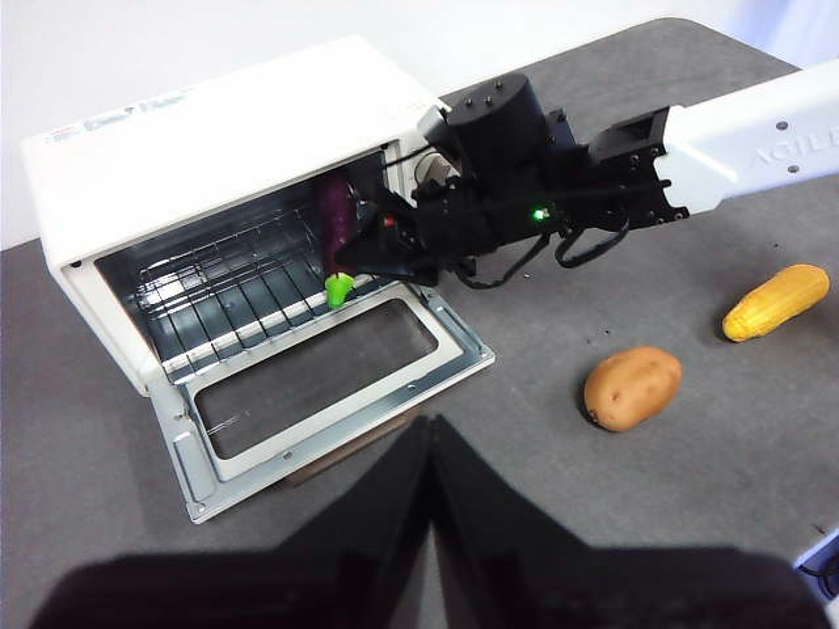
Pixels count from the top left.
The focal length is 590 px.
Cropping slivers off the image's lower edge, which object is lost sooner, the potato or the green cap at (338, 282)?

the potato

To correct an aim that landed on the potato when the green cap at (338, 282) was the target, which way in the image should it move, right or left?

left

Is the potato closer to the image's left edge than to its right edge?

no

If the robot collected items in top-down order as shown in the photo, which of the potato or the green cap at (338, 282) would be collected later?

the potato

